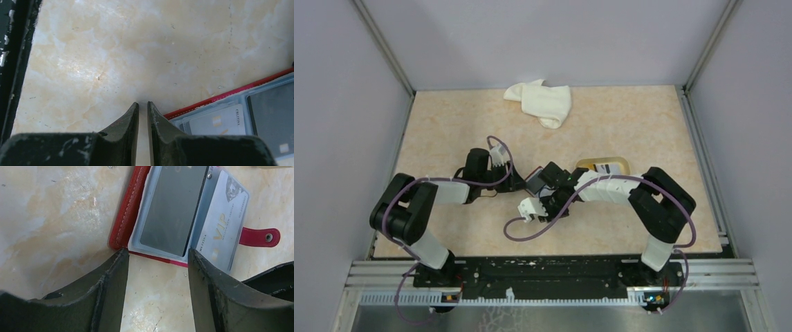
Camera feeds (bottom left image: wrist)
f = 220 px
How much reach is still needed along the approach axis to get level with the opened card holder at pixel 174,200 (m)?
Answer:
0.040 m
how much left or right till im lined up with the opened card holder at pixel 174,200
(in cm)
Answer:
1.3 cm right
